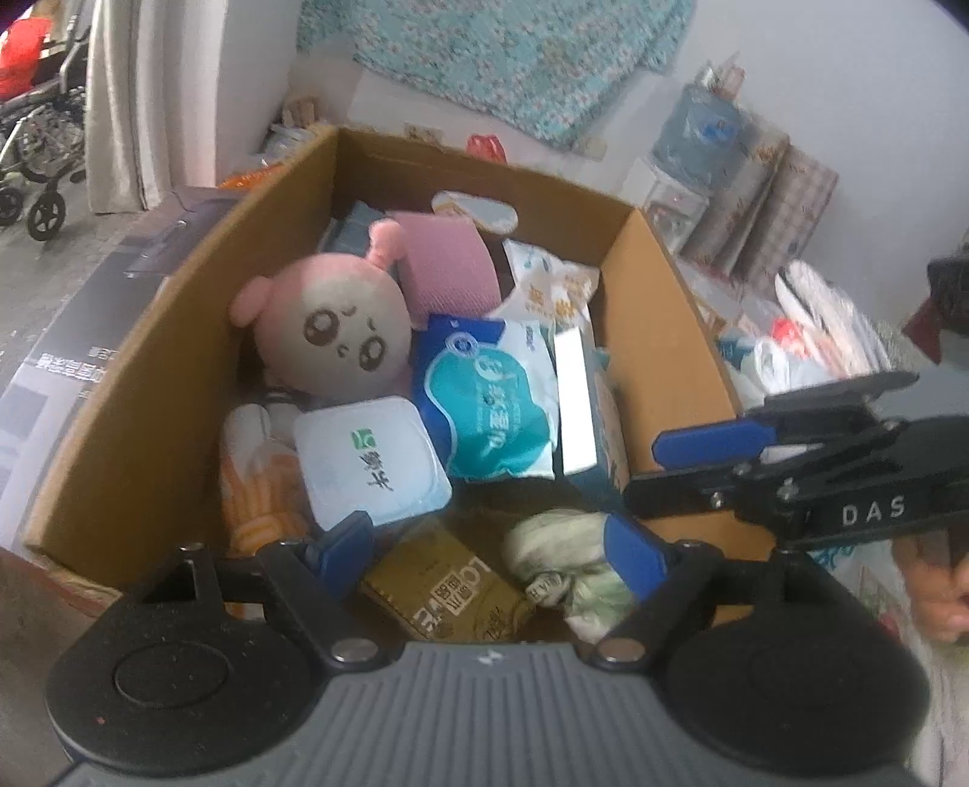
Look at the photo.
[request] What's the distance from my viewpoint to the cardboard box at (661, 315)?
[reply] about 29.0 centimeters
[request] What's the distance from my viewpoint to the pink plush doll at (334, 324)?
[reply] about 20.6 centimeters
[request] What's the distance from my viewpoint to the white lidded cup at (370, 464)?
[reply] about 18.2 centimeters
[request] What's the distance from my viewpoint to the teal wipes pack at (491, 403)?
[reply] about 23.5 centimeters
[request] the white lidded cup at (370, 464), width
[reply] about 5.6 centimeters
